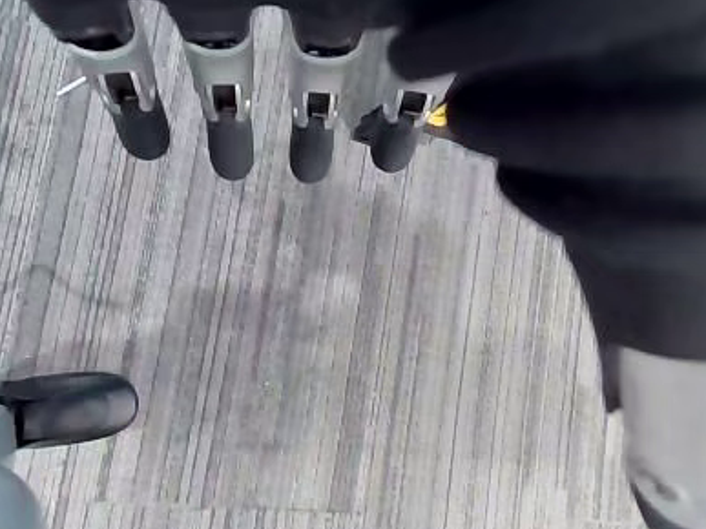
Can you tell how far the spot at pixel (650,309) is from the camera?
0.076 meters

Please verify whether the lens is less than 0.97 meters from the spot at pixel (447,301).
yep

depth of the spot at pixel (354,250)
0.652 meters

Looking at this photo, what's the depth of the spot at pixel (376,391)?
0.655 meters

Judging from the image, how far is the spot at pixel (376,391) from the spot at pixel (482,389)?
0.142 meters

